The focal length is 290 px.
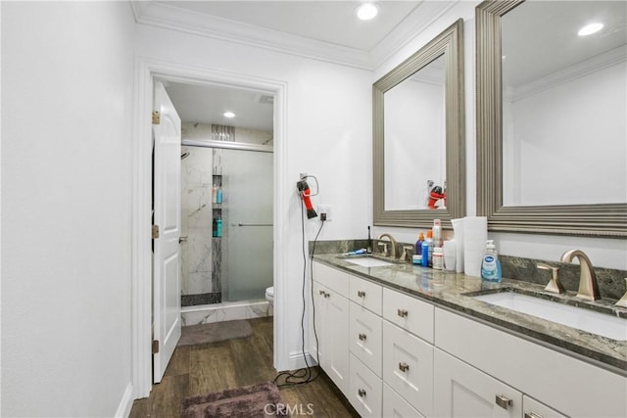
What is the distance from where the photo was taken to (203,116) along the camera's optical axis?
3.52 m

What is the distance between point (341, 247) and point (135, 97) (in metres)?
1.73

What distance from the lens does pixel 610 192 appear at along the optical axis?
108 centimetres

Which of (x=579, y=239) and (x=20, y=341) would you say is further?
(x=579, y=239)

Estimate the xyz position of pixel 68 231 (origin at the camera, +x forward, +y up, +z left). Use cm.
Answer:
(95, -7, 79)

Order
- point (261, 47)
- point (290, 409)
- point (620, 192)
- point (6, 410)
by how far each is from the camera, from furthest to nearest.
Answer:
1. point (261, 47)
2. point (290, 409)
3. point (620, 192)
4. point (6, 410)

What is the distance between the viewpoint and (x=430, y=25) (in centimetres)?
189

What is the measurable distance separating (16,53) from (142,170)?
4.06 ft

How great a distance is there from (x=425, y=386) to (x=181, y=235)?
3289 millimetres

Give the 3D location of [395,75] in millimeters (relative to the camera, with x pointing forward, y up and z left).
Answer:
(2182, 986, -605)

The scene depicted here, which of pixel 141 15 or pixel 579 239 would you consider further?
pixel 141 15

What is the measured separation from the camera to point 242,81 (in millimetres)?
2092

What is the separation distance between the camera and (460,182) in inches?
65.0

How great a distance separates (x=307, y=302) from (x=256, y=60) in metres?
1.83

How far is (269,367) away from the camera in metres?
2.22

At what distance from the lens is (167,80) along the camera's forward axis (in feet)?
6.48

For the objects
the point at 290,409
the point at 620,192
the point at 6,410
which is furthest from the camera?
the point at 290,409

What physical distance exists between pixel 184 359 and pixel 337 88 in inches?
97.5

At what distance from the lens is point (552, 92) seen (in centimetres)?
127

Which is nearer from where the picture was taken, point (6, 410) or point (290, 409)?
point (6, 410)

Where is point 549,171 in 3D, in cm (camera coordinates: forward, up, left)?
(127, 16, -101)

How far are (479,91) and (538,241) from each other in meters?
0.81

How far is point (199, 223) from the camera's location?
376 cm
